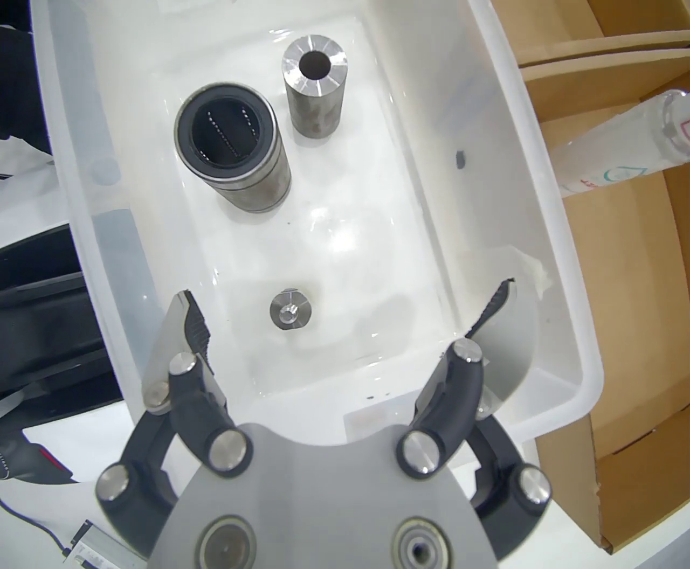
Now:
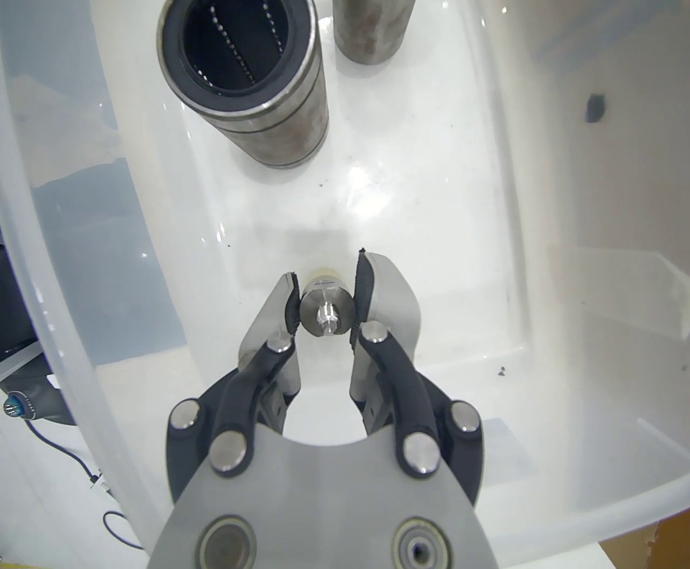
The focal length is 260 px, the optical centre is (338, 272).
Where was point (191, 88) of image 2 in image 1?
[198, 164]
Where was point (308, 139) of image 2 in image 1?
[276, 191]
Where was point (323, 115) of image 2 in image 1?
[286, 175]
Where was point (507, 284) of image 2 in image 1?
[436, 286]
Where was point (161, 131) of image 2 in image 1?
[162, 189]
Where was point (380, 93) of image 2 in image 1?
[327, 157]
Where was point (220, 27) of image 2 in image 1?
[214, 123]
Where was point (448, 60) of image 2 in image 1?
[372, 132]
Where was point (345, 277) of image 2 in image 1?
[312, 291]
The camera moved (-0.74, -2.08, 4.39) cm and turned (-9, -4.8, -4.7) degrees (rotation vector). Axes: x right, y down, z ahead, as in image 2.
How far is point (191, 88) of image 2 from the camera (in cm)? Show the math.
Same point in image 1: (198, 164)
Lens distortion: too large to triangulate
Depth ≈ 7.9 cm
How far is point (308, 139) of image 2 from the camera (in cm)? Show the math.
Same point in image 1: (276, 191)
Lens distortion: small
Corrected for the turn = (276, 191) rotated by (9, 4.8, 4.7) degrees = (304, 141)
Disparity in x = 304 - 308 = -4 px, too small to triangulate
Depth ≈ 12.1 cm
